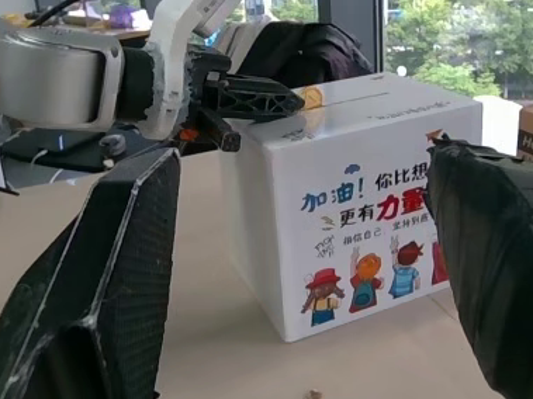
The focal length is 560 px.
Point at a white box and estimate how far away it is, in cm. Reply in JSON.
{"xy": [324, 181], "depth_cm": 36.1}
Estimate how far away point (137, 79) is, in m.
0.345
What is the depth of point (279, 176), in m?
0.347
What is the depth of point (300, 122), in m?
0.381
